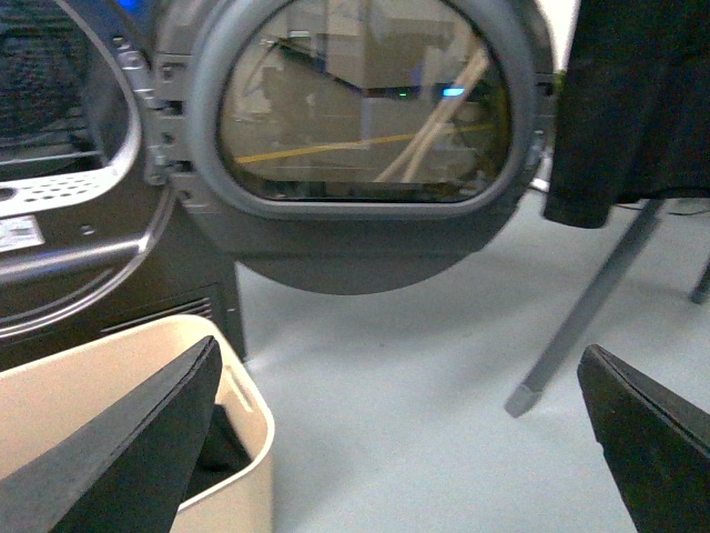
the point at 192,99 z distance from camera (centimetres) ... 45.5
the point at 661,460 z distance from camera (centimetres) ... 7.7
the point at 145,173 z distance from camera (centimetres) ... 55.7
the point at 185,299 z distance from camera (centimetres) ... 66.2
the point at 130,119 z distance from camera (centimetres) ... 53.6
